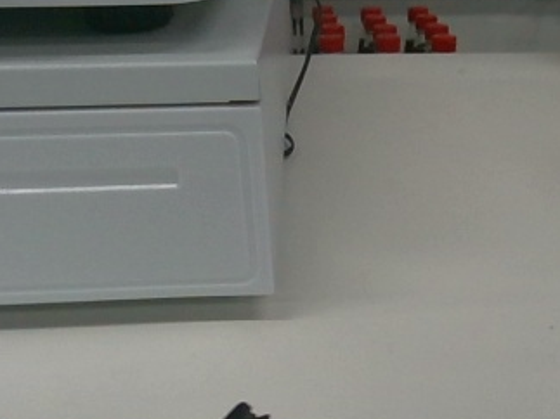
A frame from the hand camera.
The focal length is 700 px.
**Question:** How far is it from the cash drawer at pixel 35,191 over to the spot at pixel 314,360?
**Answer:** roughly 12.2 centimetres

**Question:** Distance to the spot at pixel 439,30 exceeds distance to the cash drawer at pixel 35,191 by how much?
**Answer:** roughly 66.3 centimetres

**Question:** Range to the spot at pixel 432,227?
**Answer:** roughly 37.4 centimetres

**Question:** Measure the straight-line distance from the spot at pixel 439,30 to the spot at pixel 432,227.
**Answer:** roughly 62.6 centimetres

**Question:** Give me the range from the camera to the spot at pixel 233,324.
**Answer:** roughly 29.9 centimetres

